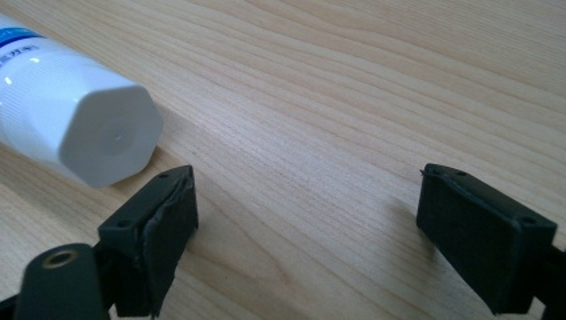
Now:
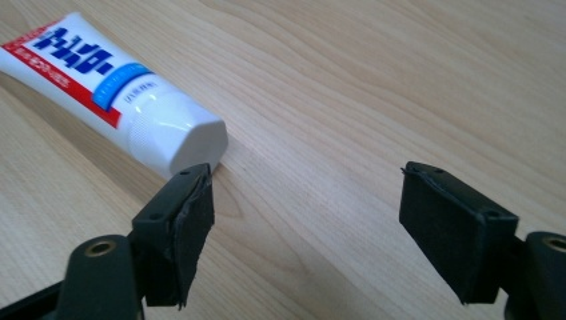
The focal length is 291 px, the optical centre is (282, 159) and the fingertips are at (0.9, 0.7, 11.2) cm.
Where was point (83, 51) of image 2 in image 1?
out of view
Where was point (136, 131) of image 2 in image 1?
[8, 111]
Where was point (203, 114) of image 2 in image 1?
[109, 78]
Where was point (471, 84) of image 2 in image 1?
[476, 11]
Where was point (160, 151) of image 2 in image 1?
[42, 135]
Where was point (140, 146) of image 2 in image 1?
[18, 133]
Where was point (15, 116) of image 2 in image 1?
out of view
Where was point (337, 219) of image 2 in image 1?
[323, 201]
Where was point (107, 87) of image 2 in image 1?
out of view
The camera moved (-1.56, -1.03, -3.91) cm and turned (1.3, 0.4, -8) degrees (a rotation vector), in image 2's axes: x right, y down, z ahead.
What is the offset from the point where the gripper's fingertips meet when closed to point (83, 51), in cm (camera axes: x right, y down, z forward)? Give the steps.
Same point in image 1: out of view, so can't triangulate
Estimated depth ≈ 14.9 cm
Right of the camera = (x − centre x) × depth ÷ focal length = (83 − 282) × 14.9 ÷ 291 = -10.2 cm
Down from the camera = (y − centre y) × depth ÷ focal length = (51 − 159) × 14.9 ÷ 291 = -5.5 cm
Offset = (right, down, depth) − fingertips = (-10.2, -5.5, 14.9) − (0.9, 0.7, 11.2) = (-11.1, -6.2, 3.7) cm
Between the fingers? no
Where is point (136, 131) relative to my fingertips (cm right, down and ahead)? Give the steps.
Same point in image 1: (8, 111)
Lens distortion: small
Corrected for the turn = (8, 111) rotated by (-1.3, -0.4, 8) degrees = (14, 80)
Shift in x = 14 − 136 = -122 px
Pixels from centre = 14 − 282 = -268 px
Depth = (focal length × move right − pixels from centre × move ahead) ÷ shift = (291 × (-1.56) − (-268) × (-3.91)) ÷ (-122) = (-453.96 − 1047.88) ÷ (-122) = -1501.84 ÷ (-122) = 12.3 cm
Right of the camera = (x − centre x) × depth ÷ focal length = (136 − 282) × 12.3 ÷ 291 = -6.2 cm
Down from the camera = (y − centre y) × depth ÷ focal length = (131 − 159) × 12.3 ÷ 291 = -1.2 cm
Offset = (right, down, depth) − fingertips = (-6.2, -1.2, 12.3) − (0.9, 0.7, 11.2) = (-7.1, -1.9, 1.1) cm
Between the fingers? no
